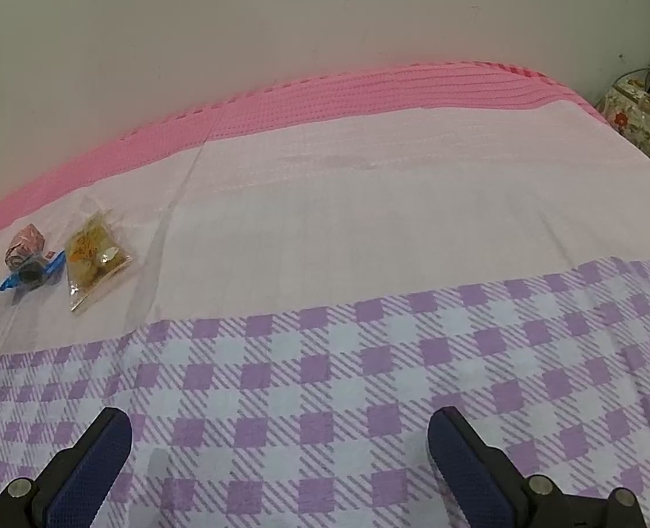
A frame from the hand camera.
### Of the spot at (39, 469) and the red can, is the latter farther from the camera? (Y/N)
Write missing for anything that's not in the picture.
missing

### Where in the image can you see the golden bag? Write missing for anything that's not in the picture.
(95, 256)

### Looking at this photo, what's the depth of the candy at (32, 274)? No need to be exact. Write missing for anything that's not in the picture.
22 cm

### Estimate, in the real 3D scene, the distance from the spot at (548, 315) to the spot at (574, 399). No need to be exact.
4 cm

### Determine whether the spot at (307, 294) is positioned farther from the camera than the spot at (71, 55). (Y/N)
N

